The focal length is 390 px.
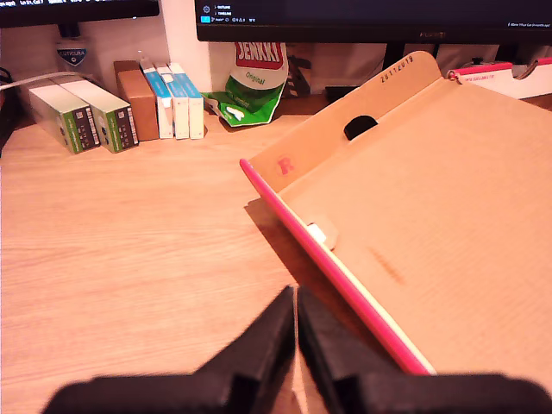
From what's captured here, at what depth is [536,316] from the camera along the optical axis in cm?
21.4

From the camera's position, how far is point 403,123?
351 mm

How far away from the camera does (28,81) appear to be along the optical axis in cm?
45.9

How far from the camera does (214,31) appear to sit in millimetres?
442

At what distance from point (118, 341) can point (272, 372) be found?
20.1 cm

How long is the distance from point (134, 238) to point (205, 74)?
13.23 inches

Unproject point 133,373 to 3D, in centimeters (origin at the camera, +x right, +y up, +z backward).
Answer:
(-9.1, -9.4, -23.3)

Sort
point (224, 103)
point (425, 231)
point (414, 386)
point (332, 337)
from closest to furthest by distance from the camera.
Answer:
point (414, 386), point (332, 337), point (425, 231), point (224, 103)

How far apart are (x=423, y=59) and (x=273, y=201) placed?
20.4 centimetres

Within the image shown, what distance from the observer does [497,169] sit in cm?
28.6

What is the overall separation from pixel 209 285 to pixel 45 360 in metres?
0.110

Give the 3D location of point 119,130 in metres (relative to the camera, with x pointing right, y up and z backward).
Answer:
(-0.185, 0.094, -0.435)

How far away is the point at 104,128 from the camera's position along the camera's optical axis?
43.2 centimetres

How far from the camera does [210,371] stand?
8.0 cm

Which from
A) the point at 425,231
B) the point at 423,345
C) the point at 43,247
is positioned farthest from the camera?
the point at 43,247

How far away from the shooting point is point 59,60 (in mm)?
516

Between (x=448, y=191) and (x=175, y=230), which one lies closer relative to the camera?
(x=448, y=191)

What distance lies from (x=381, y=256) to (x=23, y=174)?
366 mm

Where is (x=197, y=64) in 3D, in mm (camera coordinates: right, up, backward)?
(-127, 218, -566)

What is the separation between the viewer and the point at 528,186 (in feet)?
0.883

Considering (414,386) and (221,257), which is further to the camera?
(221,257)

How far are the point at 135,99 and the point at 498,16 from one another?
0.433 metres
